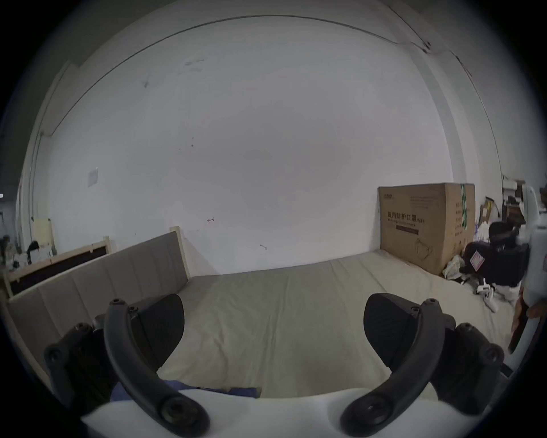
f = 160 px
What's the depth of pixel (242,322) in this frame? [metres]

Looks like 0.555 metres.

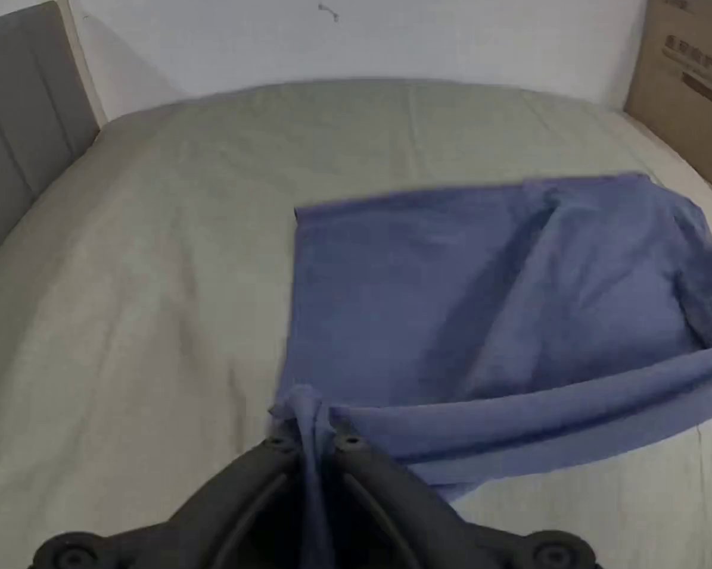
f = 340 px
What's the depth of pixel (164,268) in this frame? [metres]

Looks like 0.275 metres.

